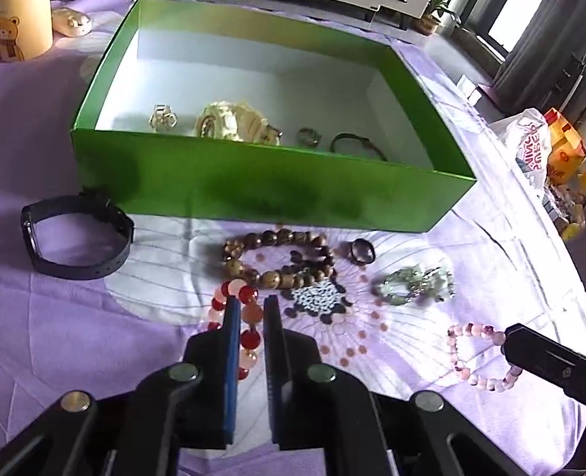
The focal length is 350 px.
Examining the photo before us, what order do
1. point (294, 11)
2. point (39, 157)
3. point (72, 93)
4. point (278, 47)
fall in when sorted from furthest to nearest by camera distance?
point (294, 11)
point (278, 47)
point (72, 93)
point (39, 157)

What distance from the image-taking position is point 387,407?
7.7cm

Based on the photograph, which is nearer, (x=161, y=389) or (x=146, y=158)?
(x=161, y=389)

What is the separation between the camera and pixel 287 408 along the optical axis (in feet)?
0.247

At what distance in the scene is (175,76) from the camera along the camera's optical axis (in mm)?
306

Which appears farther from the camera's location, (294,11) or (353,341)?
(294,11)

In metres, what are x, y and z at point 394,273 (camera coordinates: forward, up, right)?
(0.254, -0.027, 0.077)

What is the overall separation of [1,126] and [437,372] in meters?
0.404

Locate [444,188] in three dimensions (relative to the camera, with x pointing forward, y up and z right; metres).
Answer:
(0.240, 0.035, 0.113)

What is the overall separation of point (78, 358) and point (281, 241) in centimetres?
14.9

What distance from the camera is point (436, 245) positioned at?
0.295 meters

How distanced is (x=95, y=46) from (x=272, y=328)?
379mm

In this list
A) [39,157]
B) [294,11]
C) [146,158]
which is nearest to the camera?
[146,158]

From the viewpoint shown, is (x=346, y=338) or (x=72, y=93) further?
(x=72, y=93)

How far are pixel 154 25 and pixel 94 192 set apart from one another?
203 mm

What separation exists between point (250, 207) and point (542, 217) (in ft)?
1.399

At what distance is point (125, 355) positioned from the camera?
0.552 feet

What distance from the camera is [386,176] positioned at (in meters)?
0.219

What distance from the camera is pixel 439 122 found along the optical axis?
0.912 ft

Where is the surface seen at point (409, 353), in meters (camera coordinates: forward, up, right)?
(0.229, -0.082, 0.084)

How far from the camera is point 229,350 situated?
0.090 meters

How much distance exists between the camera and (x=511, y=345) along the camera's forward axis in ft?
0.497

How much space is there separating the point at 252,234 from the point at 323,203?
0.052 m
